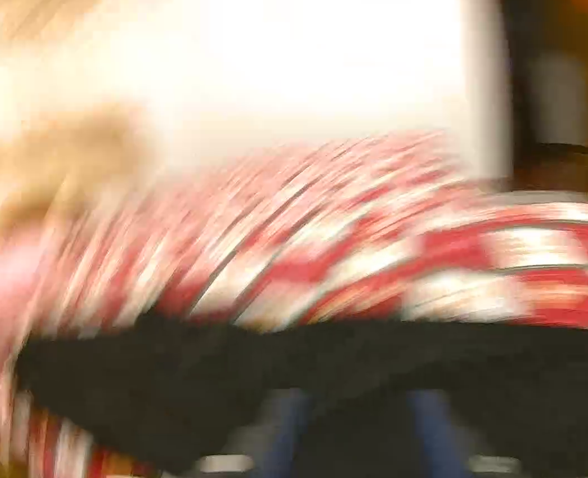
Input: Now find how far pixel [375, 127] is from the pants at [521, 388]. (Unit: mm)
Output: Straight line: 2340 mm.
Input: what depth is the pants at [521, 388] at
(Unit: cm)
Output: Depth: 15.9 cm.
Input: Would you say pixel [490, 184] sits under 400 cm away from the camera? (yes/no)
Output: yes
